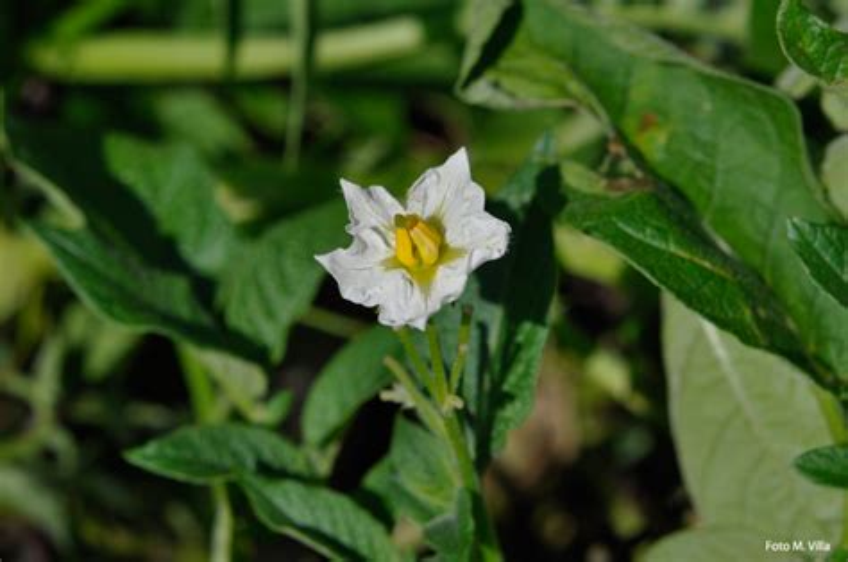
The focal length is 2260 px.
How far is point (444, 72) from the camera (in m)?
0.51
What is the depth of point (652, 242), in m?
0.33
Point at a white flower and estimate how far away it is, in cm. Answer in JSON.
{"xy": [415, 244], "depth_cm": 31.1}
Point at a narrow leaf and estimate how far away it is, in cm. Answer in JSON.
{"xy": [129, 287], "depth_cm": 36.5}
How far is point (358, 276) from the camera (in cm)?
31.2
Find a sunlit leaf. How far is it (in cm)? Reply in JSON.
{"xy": [745, 434], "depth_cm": 36.7}
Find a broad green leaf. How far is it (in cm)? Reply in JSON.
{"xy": [508, 310], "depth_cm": 34.3}
